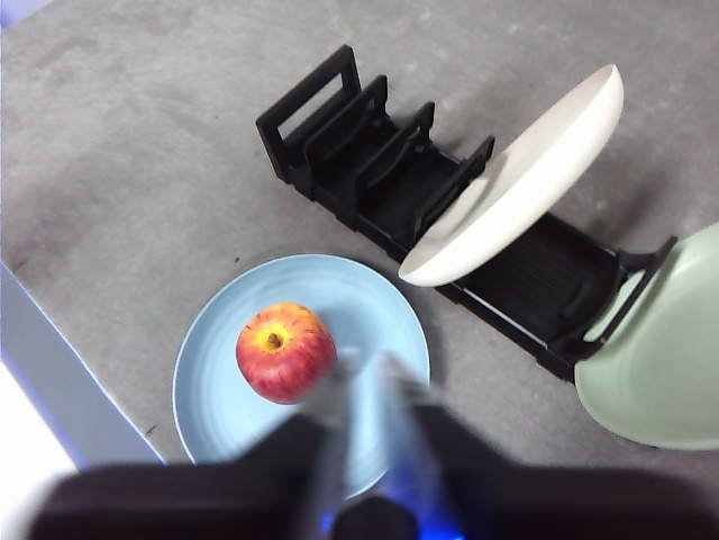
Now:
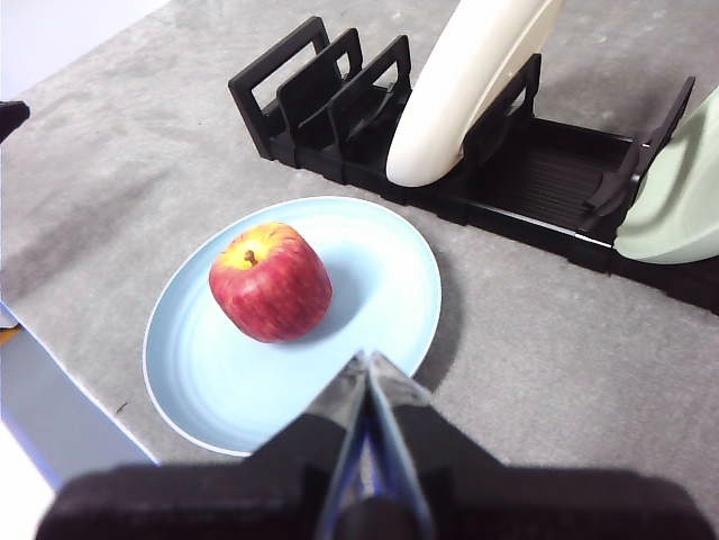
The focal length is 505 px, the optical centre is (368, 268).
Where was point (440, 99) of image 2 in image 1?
[458, 270]
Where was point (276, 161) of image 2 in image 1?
[292, 186]
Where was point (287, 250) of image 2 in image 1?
[306, 344]
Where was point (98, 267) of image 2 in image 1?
[120, 276]
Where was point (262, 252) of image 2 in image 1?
[284, 339]
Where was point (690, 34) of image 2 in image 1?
[699, 124]
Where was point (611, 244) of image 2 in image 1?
[572, 366]
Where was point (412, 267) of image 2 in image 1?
[407, 346]
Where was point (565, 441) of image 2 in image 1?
hidden
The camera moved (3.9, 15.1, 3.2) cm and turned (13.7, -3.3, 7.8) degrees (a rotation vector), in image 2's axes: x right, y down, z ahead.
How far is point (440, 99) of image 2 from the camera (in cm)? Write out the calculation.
Same point in image 1: (458, 270)
Lens distortion: small
Corrected for the turn = (458, 270) rotated by (-13.7, 3.3, -7.8) degrees = (499, 379)
Parallax in y = 379 - 99 = 280 px
Pixels from centre = 379 - 268 = 111 px
Depth = (focal length * move down - pixels from centre * move ahead) / parallax = (505 * 15.1 - 111 * 3.2) / 280 = (7625.5 - 355.2) / 280 = 7270.3 / 280 = 26.0 cm
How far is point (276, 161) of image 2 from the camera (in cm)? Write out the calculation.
Same point in image 1: (292, 186)
Lens distortion: small
Corrected for the turn = (292, 186) rotated by (-13.7, 3.3, -7.8) degrees = (320, 316)
Parallax in y = 316 - 161 = 155 px
Pixels from centre = 316 - 268 = 48 px
Depth = (focal length * move down - pixels from centre * move ahead) / parallax = (505 * 15.1 - 48 * 3.2) / 155 = (7625.5 - 153.6) / 155 = 7471.9 / 155 = 48.2 cm
